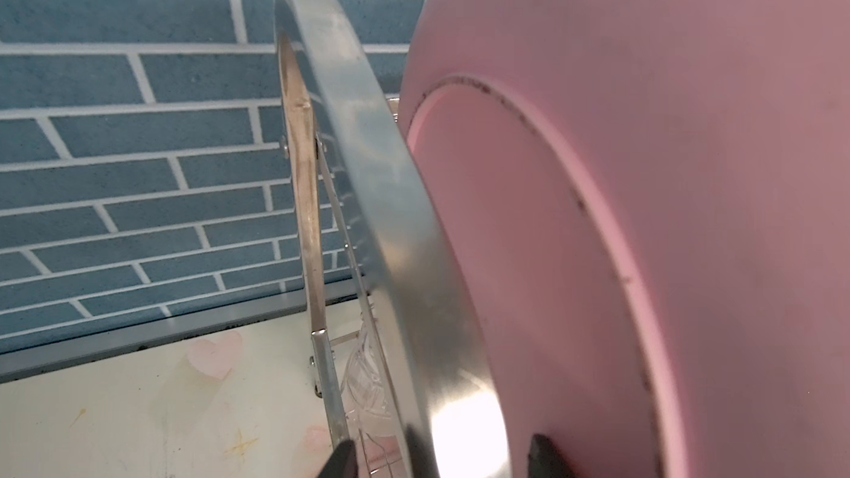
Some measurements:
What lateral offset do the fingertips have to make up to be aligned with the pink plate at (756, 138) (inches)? Approximately 1.5 inches to the right.
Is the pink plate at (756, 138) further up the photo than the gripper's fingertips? Yes.
